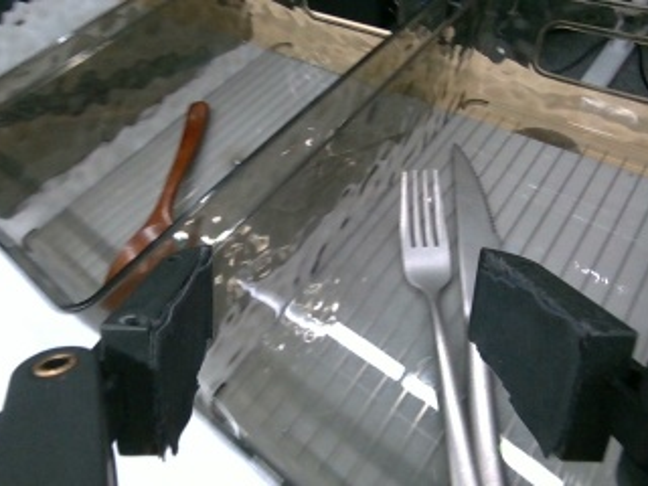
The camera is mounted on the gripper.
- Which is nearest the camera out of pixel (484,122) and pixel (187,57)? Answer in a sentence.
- Measured from the camera, the closer of pixel (484,122) and pixel (187,57) is pixel (484,122).
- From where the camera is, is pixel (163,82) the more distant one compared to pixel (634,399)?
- yep
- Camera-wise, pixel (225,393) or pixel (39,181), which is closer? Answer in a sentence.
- In this photo, of pixel (225,393) and pixel (39,181), the one closer to the camera is pixel (225,393).
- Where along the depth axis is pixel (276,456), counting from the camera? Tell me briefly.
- In camera coordinates, pixel (276,456) has a depth of 18.2 centimeters.
